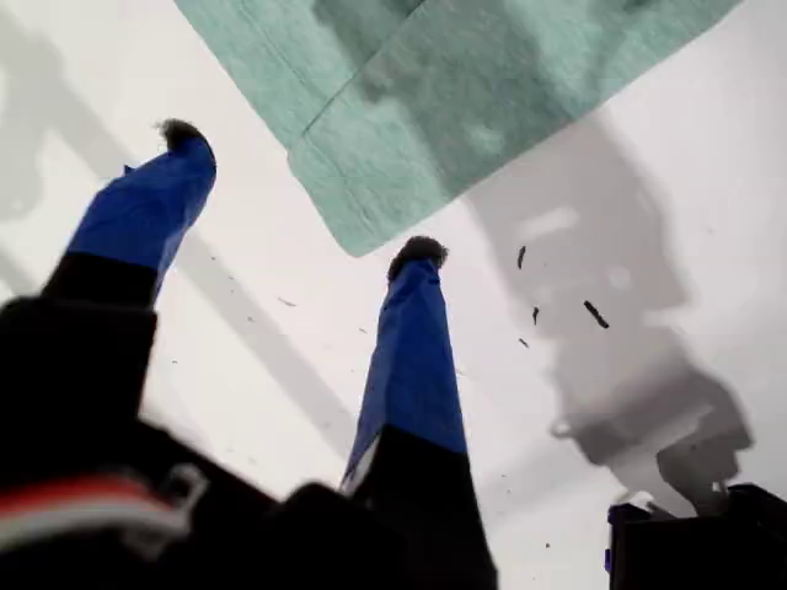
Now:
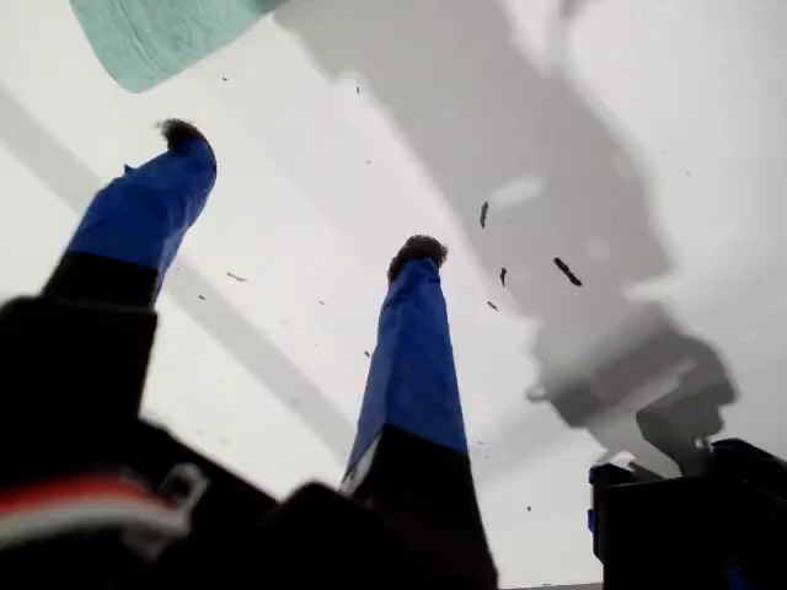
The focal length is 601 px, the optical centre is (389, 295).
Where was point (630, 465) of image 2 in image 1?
[648, 505]
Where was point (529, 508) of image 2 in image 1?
[547, 545]
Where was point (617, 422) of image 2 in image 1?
[638, 462]
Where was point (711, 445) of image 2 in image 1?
[727, 489]
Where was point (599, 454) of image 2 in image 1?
[619, 494]
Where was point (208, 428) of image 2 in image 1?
[240, 447]
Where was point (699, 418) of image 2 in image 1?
[716, 462]
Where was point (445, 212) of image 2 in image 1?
[486, 252]
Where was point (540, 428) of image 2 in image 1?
[562, 464]
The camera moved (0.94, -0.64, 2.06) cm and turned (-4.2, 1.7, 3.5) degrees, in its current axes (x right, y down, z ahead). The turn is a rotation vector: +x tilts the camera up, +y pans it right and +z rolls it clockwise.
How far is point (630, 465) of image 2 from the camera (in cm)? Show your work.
Same point in image 1: (648, 505)
Lens distortion: small
With the camera's turn undone = (648, 505) rotated by (4.2, -1.7, -3.5) degrees = (632, 440)
Parallax in y = 440 - 465 = -25 px
Pixels from centre = 440 - 295 = 145 px
Depth = (focal length * move down - pixels from centre * move ahead) / parallax = (601 * (-0.64) - 145 * 2.06) / (-25) = (-384.64 - 298.7) / (-25) = -683.34 / (-25) = 27.3 cm
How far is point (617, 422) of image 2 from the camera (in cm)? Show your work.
Same point in image 1: (638, 462)
Lens distortion: small
With the camera's turn undone = (638, 462) rotated by (4.2, -1.7, -3.5) degrees = (622, 399)
Parallax in y = 399 - 422 = -23 px
Pixels from centre = 399 - 295 = 104 px
Depth = (focal length * move down - pixels from centre * move ahead) / parallax = (601 * (-0.64) - 104 * 2.06) / (-23) = (-384.64 - 214.24) / (-23) = -598.88 / (-23) = 26.0 cm
